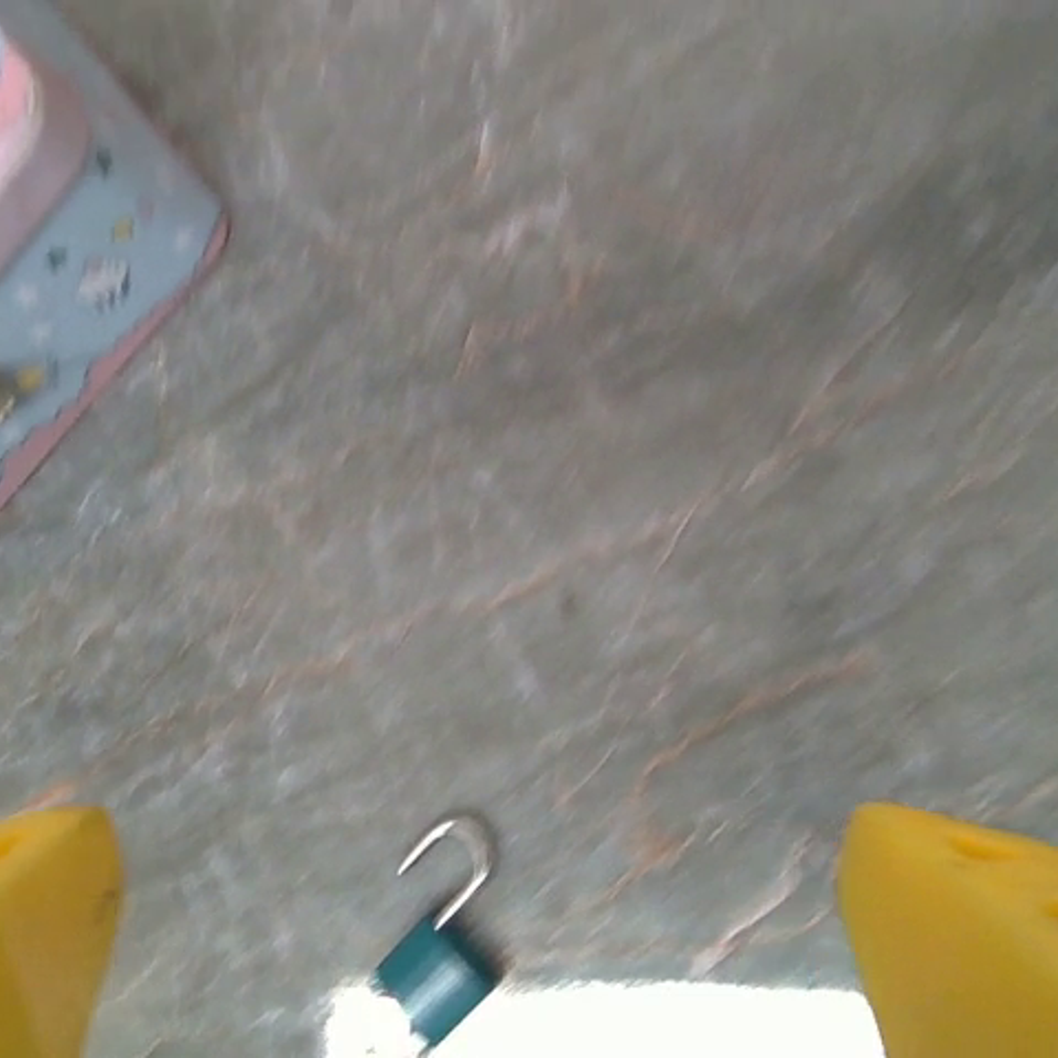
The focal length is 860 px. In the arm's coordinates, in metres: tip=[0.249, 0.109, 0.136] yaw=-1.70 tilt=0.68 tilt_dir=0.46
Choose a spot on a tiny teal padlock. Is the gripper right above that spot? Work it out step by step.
Tiny teal padlock: at (435, 970)
Spot straight below the gripper: (690, 714)
Offset right in the picture ≈ -0.063 m
Offset up in the picture ≈ -0.066 m
Picture right, in the arm's axes = (cos(yaw), sin(yaw)) = (cos(-1.70), sin(-1.70)) = (-0.129, -0.992)
Picture up, in the arm's axes = (-sin(yaw), cos(yaw)) = (0.992, -0.129)
Move = offset right · picture right + offset up · picture up = -0.063 · (-0.129, -0.992) + (-0.066) · (0.992, -0.129) = (-0.057, 0.071) m
Target = tip + move = (0.249, 0.109) + (-0.057, 0.071) = (0.192, 0.180) m
Length of the move = √((-0.057)² + 0.071²) = 0.091 m
Lined up (within 0.02 m)? 0.091 ≥ 0.02, so no
